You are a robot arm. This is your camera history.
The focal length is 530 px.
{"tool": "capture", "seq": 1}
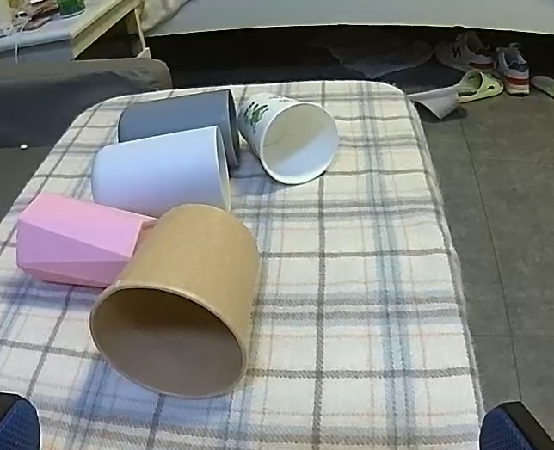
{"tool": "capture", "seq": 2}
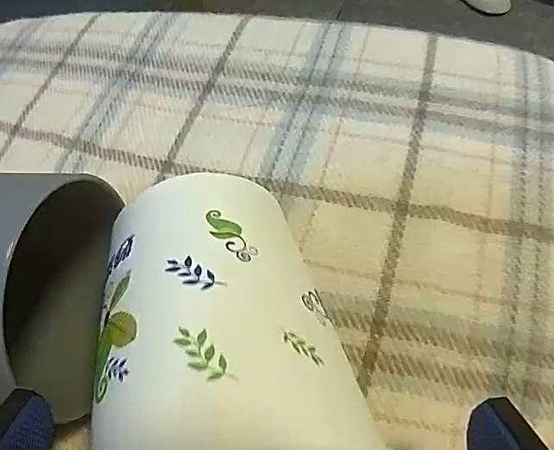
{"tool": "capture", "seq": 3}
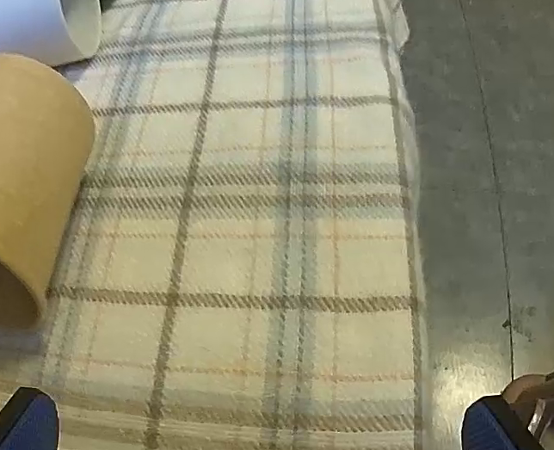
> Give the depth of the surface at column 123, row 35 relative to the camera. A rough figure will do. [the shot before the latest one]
26 cm.
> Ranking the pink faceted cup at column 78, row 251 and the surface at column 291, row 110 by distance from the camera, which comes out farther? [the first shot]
The surface at column 291, row 110.
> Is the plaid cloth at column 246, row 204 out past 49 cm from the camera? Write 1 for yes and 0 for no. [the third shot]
0
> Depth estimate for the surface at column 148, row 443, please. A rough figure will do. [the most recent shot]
17 cm.
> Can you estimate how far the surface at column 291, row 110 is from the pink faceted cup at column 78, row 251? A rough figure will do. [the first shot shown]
20 cm.
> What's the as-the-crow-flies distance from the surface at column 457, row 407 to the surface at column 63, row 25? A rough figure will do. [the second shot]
28 cm.
